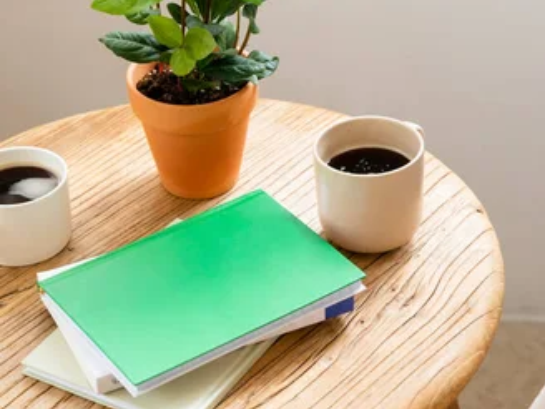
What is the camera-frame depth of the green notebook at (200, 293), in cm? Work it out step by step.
Edges: (67, 342), (322, 238)
Real size parallel to the image plane ≈ 21.6 cm
Apparent size = √((322 - 67)² + (342 - 238)²) = 275 px
Focal length ≈ 1080 px
Distance from the camera = focal length × real size / apparent size = 1080 × 21.6 / 275 = 84.8 cm
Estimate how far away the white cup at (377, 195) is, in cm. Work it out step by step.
Edges: (369, 116), (369, 254)
Real size parallel to the image plane ≈ 11.6 cm
Apparent size = 254 - 116 = 138 px
Distance from the camera = focal length × real size / apparent size = 1080 × 11.6 / 138 = 90.8 cm
